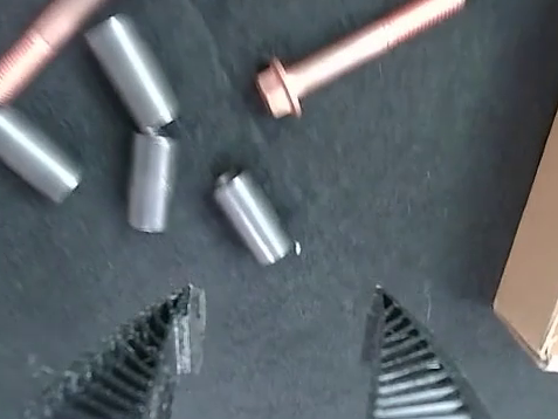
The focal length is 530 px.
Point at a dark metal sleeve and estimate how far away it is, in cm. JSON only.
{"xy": [8, 135], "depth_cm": 19.6}
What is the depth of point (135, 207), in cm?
21.1
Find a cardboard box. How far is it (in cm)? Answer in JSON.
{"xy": [549, 296], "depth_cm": 20.4}
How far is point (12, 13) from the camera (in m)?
0.193
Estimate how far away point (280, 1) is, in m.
0.199
